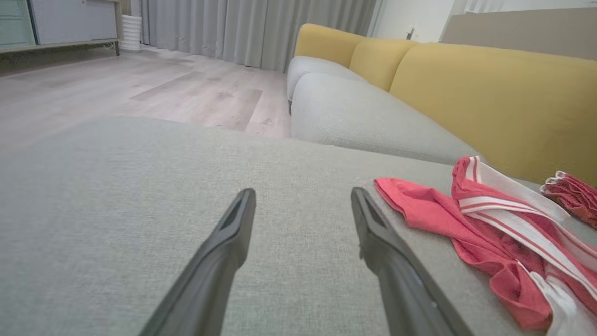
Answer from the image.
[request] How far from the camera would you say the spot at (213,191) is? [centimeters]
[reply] 25.8 centimeters.
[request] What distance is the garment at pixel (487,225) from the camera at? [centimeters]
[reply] 26.5 centimeters.
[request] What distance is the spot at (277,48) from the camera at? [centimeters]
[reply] 344.3 centimeters.
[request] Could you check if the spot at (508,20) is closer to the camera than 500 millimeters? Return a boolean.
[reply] False
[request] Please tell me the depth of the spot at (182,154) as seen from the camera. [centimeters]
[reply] 31.4 centimeters.
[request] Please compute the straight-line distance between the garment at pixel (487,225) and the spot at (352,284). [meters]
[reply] 0.186 meters.
